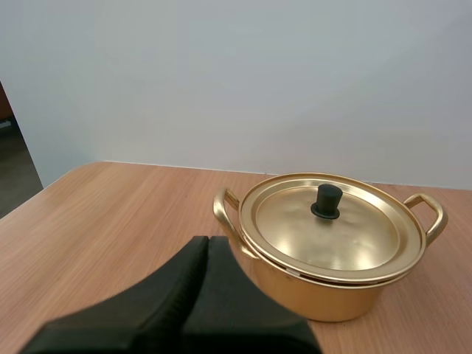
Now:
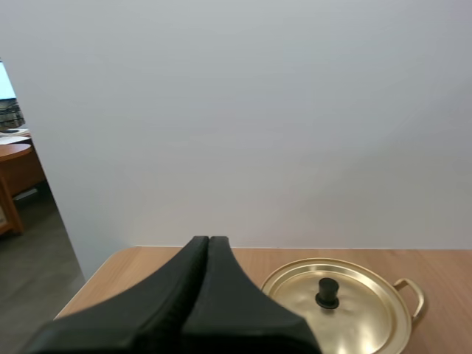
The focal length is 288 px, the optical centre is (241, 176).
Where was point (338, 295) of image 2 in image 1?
[338, 206]
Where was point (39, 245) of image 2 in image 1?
[12, 177]
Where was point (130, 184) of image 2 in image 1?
[99, 82]
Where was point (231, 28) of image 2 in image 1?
out of view
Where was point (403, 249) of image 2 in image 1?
[404, 185]
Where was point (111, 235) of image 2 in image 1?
[77, 146]
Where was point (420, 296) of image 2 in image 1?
[439, 211]
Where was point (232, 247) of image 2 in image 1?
[215, 169]
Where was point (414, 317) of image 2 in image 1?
[428, 233]
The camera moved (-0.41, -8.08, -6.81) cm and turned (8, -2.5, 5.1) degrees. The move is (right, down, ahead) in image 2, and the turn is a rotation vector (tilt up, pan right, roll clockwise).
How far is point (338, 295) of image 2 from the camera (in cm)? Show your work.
In image 1: (338, 206)
Lens distortion: small
Without the rotation = (338, 206) rotated by (-8, 2.5, -5.1) degrees = (359, 239)
Parallax in y = 239 - 295 = -56 px
Pixels from centre = 239 - 176 = 63 px
Depth = (focal length · move down - pixels from centre · move ahead) / parallax = (288 · (-8.08) - 63 · (-6.81)) / (-56) = (-2327.04 - (-429.03)) / (-56) = -1898.01 / (-56) = 33.9 cm
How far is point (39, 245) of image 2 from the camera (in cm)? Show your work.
In image 1: (12, 177)
Lens distortion: small
Without the rotation = (12, 177) rotated by (-8, 2.5, -5.1) degrees = (31, 236)
Parallax in y = 236 - 245 = -9 px, too small to triangulate
Depth ≈ 206.4 cm
